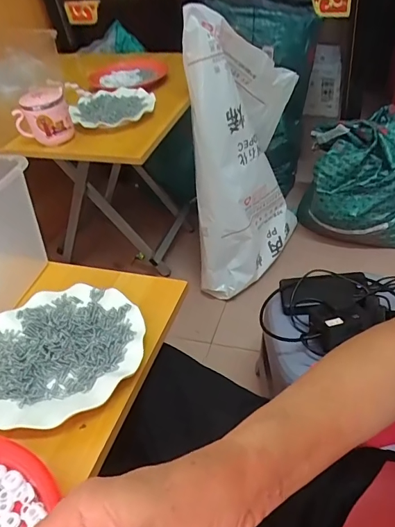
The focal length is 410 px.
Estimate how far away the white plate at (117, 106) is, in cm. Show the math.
Edge pixels: (69, 113), (155, 102)
Actual span ≈ 18.8 cm
Apparent span = √((155 - 69)² + (113 - 102)²) = 87 px
Distance = focal length · actual span / apparent span = 410 · 18.8 / 87 = 88.6 cm
